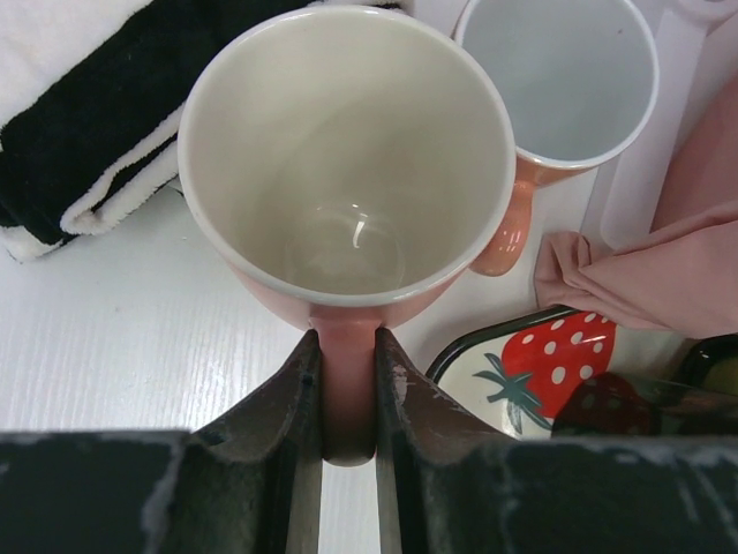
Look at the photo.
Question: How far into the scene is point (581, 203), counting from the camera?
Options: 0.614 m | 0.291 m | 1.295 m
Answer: 0.291 m

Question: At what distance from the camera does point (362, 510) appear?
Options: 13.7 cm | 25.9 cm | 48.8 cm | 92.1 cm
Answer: 25.9 cm

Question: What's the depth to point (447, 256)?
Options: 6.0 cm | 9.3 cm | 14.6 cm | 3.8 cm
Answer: 14.6 cm

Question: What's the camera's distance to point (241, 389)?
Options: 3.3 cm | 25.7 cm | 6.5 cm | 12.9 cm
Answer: 25.7 cm

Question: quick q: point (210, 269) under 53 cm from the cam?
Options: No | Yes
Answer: Yes

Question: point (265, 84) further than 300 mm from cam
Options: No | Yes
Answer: No

